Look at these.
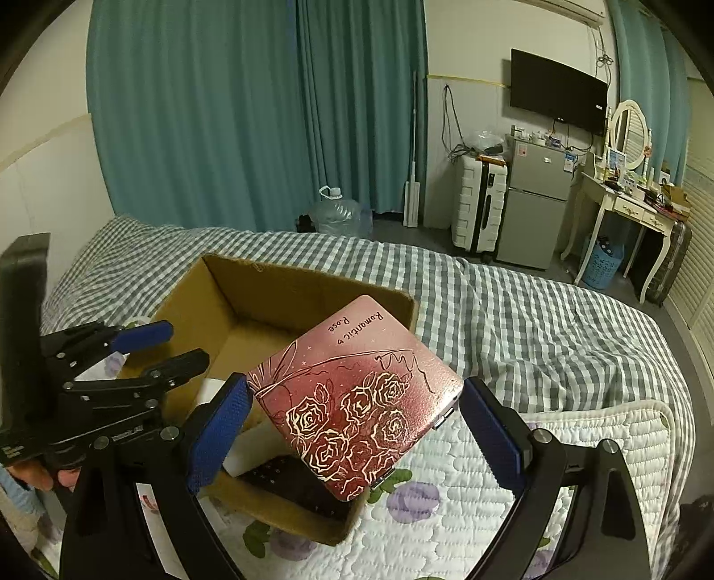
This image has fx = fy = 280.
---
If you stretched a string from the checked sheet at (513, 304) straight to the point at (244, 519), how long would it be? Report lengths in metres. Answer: That's roughly 0.420 m.
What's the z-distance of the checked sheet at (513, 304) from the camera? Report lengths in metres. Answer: Around 0.348 m.
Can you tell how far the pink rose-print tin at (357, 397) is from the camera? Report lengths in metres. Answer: Roughly 0.103 m from the viewpoint.
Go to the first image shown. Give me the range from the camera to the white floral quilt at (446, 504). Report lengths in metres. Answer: It's 0.184 m away.
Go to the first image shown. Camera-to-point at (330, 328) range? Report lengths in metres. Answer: 0.122 m from the camera.
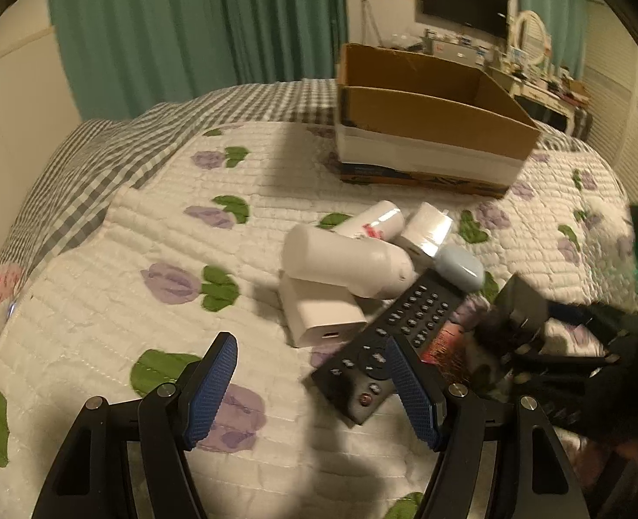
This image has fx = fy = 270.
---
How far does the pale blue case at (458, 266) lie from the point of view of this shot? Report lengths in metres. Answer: Depth: 0.208 m.
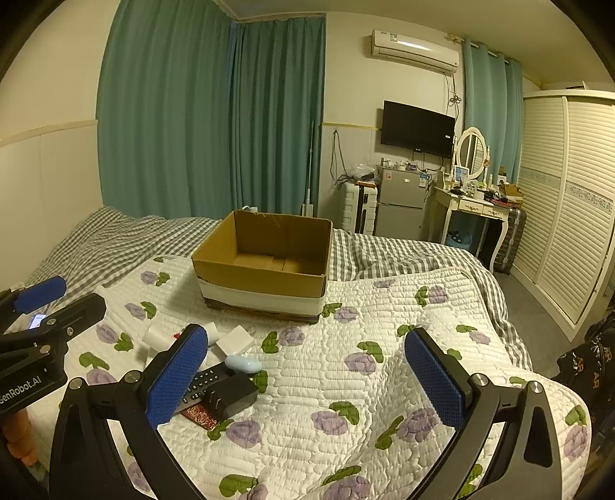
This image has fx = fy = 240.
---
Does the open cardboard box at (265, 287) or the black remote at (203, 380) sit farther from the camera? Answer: That would be the open cardboard box.
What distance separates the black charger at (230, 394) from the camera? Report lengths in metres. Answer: The depth is 0.251 m.
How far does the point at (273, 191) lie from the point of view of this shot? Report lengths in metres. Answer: It's roughly 2.362 m from the lens.
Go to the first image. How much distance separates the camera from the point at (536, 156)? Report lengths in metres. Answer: 1.140 m, roughly.
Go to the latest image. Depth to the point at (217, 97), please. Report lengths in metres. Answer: Approximately 1.698 m.
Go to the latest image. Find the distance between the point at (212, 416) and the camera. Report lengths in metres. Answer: Estimated at 0.242 m.
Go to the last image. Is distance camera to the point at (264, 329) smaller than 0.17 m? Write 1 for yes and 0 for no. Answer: 0
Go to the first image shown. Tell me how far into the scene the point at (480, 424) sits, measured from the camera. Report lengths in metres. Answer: I'd say 0.087 m.
